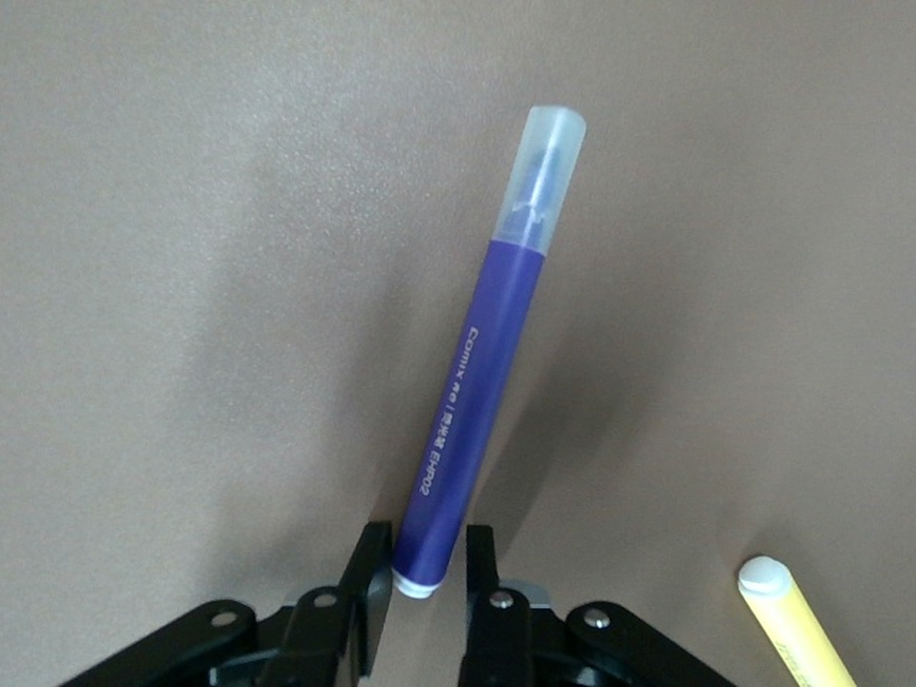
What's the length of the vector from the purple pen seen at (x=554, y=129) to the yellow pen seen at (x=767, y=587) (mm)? Straight line: 146 mm.
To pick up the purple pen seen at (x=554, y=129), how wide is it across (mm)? I'd say 14 mm.
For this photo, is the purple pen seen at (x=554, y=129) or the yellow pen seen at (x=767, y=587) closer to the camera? The purple pen, by the look of it.
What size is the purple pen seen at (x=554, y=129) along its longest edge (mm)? 131 mm end to end.
